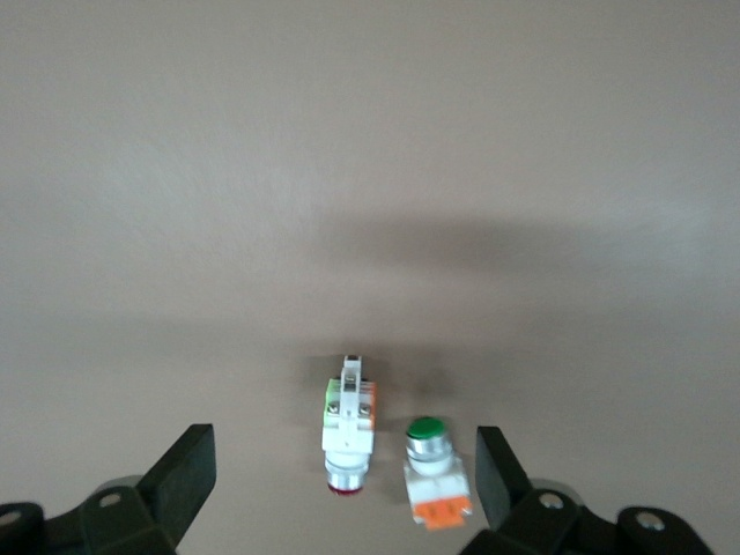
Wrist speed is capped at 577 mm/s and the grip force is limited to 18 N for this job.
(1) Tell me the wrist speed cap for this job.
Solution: The wrist speed is capped at 577 mm/s.
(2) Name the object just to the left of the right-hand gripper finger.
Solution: A green push-button switch
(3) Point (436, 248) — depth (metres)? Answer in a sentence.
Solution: I'd say 0.290 m.
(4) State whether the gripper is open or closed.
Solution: Open
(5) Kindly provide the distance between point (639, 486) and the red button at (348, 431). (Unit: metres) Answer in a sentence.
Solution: It comes to 0.213 m.
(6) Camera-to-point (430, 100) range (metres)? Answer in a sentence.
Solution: It's about 0.277 m away.
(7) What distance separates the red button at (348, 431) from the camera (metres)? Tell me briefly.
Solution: Roughly 0.271 m.
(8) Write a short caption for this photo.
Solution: Two push-button switches lie on a plain grey surface between the black fingers of a gripper.
